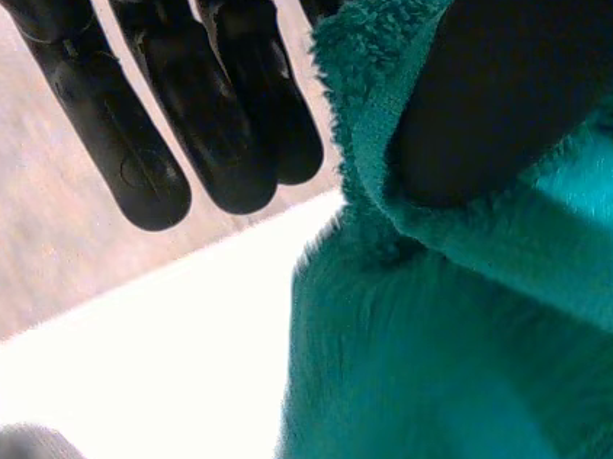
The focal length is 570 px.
range to the spot at <137, 366> ... 40.8 centimetres
range to the spot at <60, 191> ... 56.7 centimetres
range to the spot at <291, 9> ... 62.3 centimetres
